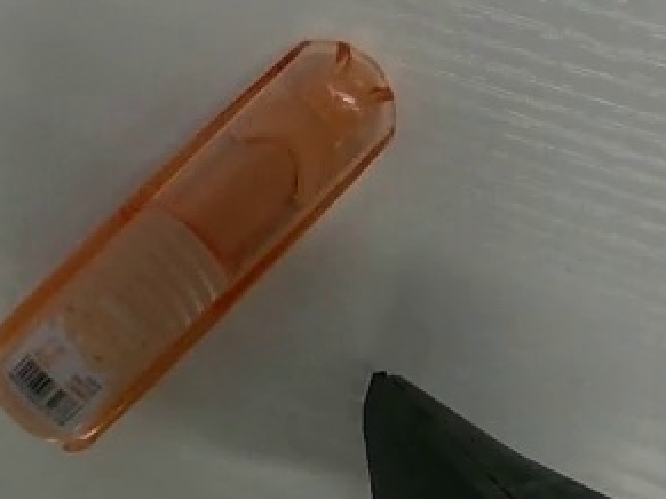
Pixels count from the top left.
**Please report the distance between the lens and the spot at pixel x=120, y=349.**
I'd say 5.7 in.

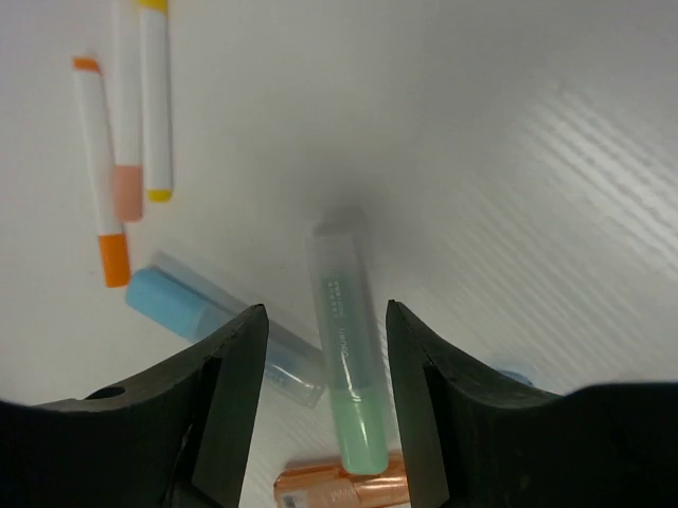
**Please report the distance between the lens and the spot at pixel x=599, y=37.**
I'd say 6.1 in.

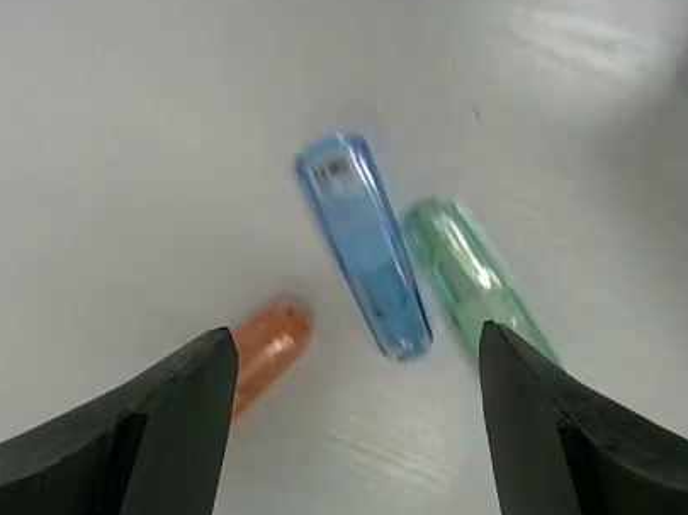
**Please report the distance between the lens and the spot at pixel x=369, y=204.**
I'd say 9.2 in.

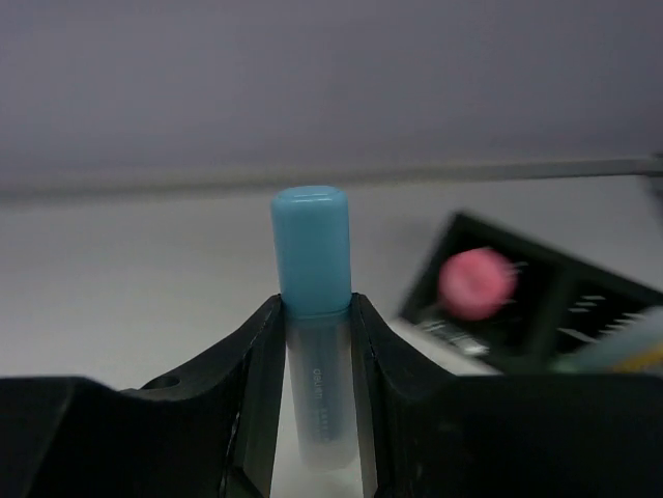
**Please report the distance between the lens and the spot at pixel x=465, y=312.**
I'd say 10.7 in.

